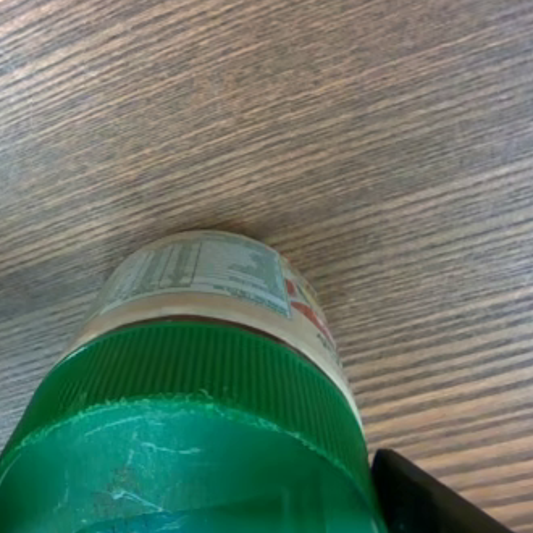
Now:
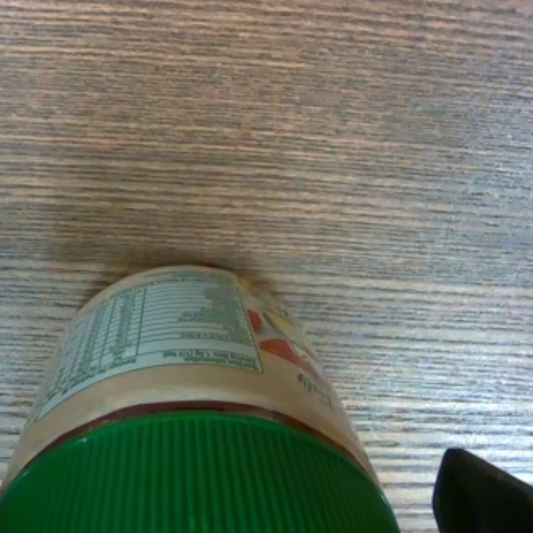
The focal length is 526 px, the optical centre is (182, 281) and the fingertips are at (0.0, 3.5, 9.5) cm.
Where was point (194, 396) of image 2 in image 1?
[236, 319]
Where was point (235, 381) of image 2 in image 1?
[268, 318]
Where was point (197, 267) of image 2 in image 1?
[244, 236]
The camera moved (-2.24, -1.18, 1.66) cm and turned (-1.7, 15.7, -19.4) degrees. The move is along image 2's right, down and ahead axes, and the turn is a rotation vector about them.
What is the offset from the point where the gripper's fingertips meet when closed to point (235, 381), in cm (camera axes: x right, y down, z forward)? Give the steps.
Match in image 1: (268, 318)
Lens distortion: small
Without the rotation = (268, 318) rotated by (1.7, -15.7, 19.4) degrees = (111, 304)
Parallax in x = 111 - 235 = -124 px
Pixels from centre = 111 - 182 = -71 px
Depth = (focal length * move right - pixels from centre * move ahead) / parallax = (526 * (-2.24) - (-71) * 1.66) / (-124) = (-1178.24 - (-117.86)) / (-124) = -1060.38 / (-124) = 8.6 cm
Right of the camera = (x - centre x) * depth / focal length = (235 - 182) * 8.6 / 526 = 0.9 cm
Down from the camera = (y - centre y) * depth / focal length = (381 - 281) * 8.6 / 526 = 1.6 cm
From the fingertips = (right, down, depth) - fingertips = (0.9, 1.6, 8.6) - (0.0, 3.5, 9.5) = (0.9, -1.9, -0.9) cm
If I closed now, would that point be between the fingertips? no
